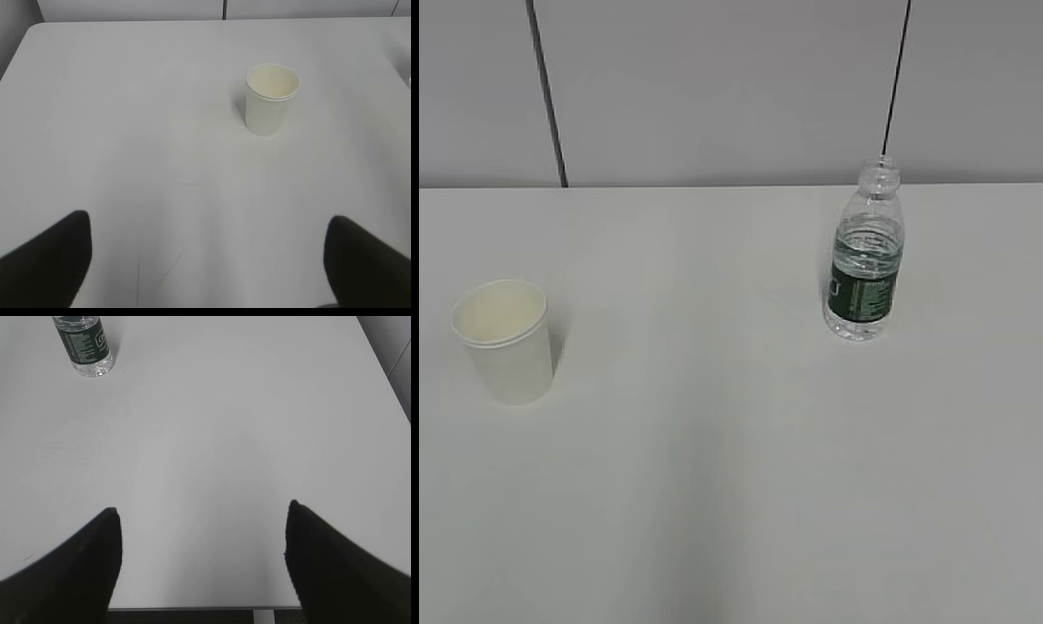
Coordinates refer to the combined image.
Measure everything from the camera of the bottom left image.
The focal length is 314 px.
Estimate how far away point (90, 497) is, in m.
0.369
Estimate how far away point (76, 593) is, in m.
0.082
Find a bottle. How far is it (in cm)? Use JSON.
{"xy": [84, 345], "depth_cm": 43.7}
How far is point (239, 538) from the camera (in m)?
0.344
